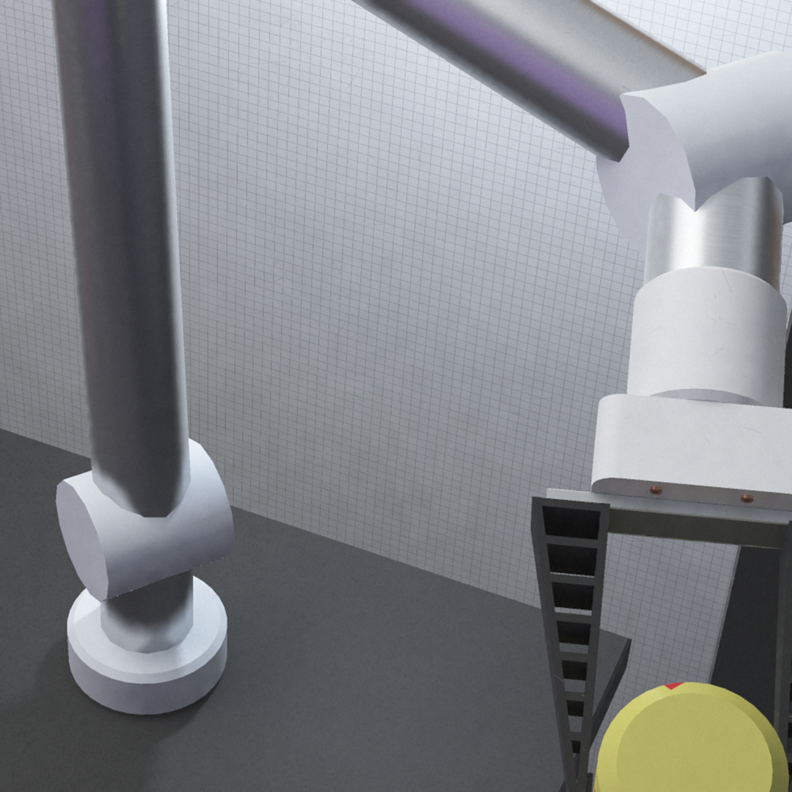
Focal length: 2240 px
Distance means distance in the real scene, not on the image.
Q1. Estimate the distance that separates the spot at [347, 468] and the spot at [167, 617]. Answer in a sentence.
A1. The spot at [167, 617] lies at a distance from the spot at [347, 468] of about 60 centimetres.

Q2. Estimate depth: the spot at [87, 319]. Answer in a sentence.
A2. The distance from the camera to the spot at [87, 319] is 115 centimetres.

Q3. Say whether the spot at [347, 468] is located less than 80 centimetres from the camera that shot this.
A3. no

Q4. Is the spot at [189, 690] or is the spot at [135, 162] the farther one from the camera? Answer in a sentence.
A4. As for the spot at [189, 690] and the spot at [135, 162], the farther away is the spot at [189, 690].

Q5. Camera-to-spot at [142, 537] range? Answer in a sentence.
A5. The range from the camera to the spot at [142, 537] is 122 centimetres.

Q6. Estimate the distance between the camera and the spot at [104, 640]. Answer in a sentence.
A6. From the lens, the spot at [104, 640] is about 130 centimetres away.

